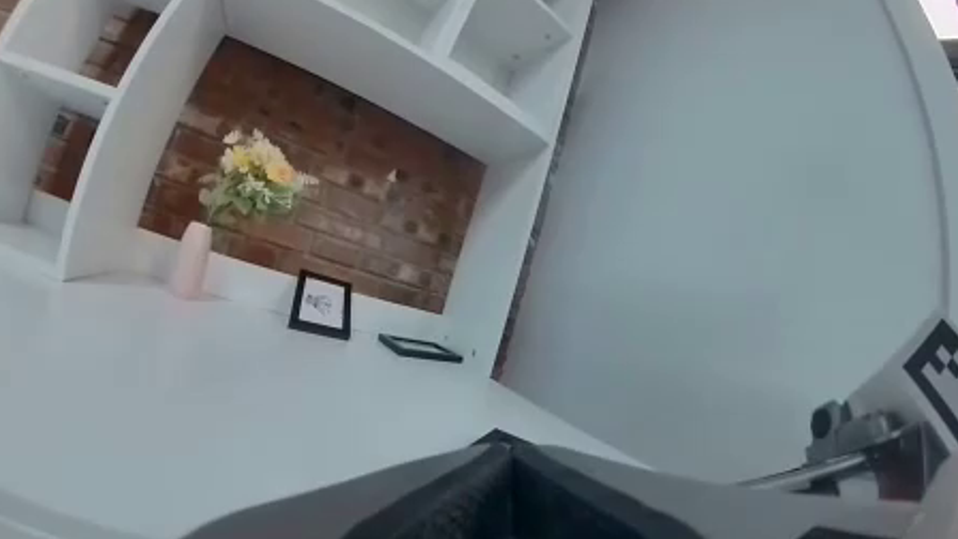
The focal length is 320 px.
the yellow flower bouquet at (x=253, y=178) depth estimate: 41.9 centimeters.
